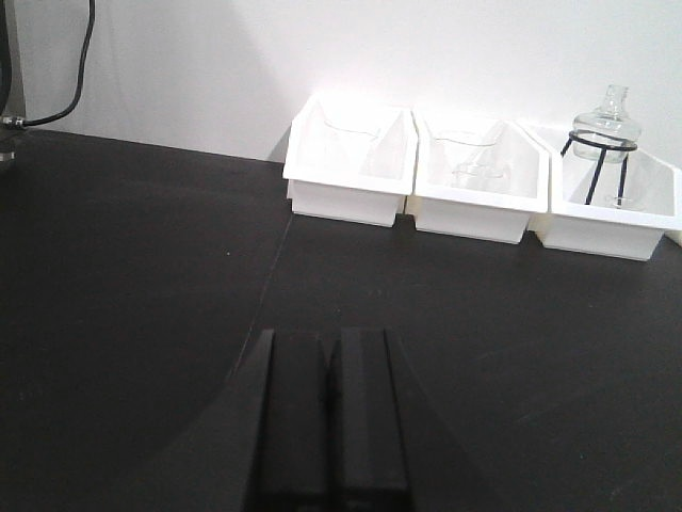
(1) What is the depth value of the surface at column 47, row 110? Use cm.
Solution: Close to 85.4 centimeters.
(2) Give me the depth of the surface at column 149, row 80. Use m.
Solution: 0.823 meters.
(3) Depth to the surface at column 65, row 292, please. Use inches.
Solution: Depth: 18.0 inches.
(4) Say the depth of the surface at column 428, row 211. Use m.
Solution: 0.656 meters or so.
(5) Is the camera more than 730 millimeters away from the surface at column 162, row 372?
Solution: no
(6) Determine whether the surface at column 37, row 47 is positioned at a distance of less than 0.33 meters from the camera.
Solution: no
